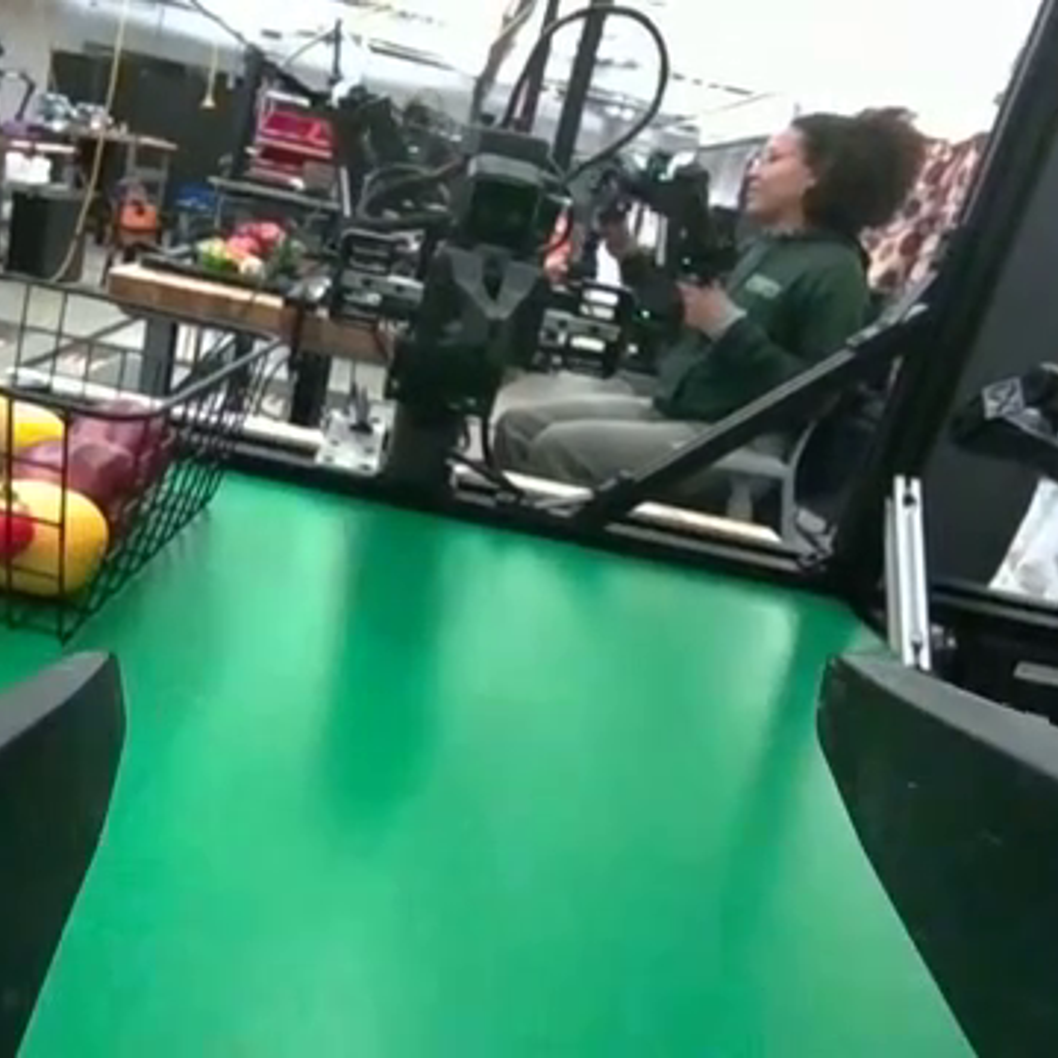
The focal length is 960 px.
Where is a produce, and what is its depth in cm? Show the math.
Position in the image: (33, 530)
Edge pixels: (33, 480), (33, 592)
Apparent size = 592 - 480 = 112 px
Actual size ~ 5.7 cm
Distance = focal length * actual size / apparent size = 960 * 5.7 / 112 = 48.9 cm
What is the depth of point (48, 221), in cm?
496.9
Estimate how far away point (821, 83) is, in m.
3.967
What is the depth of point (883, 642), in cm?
68.4
